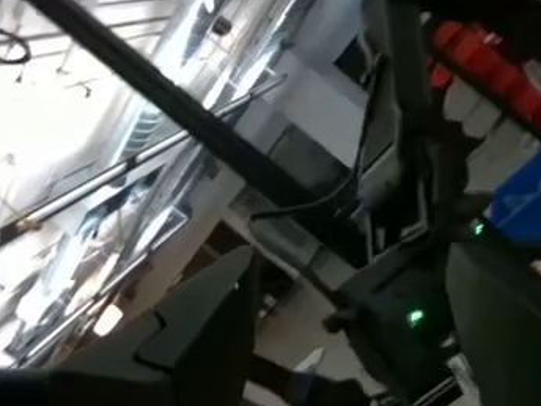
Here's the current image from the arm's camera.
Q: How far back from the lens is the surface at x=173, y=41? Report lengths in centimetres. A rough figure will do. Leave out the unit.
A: 428
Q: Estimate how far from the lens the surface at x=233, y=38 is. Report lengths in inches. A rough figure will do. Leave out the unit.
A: 190
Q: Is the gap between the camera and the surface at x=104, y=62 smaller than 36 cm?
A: no
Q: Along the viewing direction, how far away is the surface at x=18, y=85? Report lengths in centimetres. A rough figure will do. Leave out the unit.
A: 324
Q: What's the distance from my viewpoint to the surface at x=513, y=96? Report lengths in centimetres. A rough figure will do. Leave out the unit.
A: 237
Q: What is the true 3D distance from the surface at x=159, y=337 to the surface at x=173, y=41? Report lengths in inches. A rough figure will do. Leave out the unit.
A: 178
